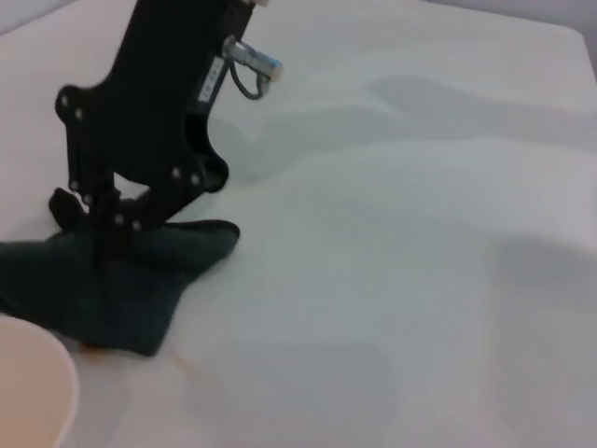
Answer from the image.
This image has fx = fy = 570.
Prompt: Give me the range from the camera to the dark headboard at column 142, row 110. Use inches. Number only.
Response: Not in frame

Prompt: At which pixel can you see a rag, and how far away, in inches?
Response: column 103, row 289, 11.5 inches

